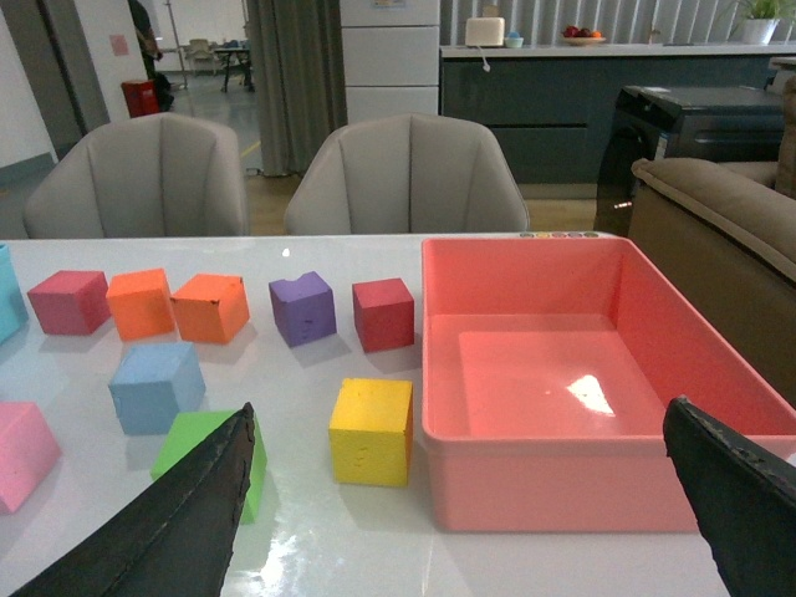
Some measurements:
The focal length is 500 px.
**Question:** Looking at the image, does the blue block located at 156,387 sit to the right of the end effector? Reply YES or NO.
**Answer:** NO

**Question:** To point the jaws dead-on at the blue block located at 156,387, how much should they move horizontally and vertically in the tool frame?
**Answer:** left by 22.3 centimeters, down by 21.1 centimeters

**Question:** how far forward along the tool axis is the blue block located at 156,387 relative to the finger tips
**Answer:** 26.3 centimeters

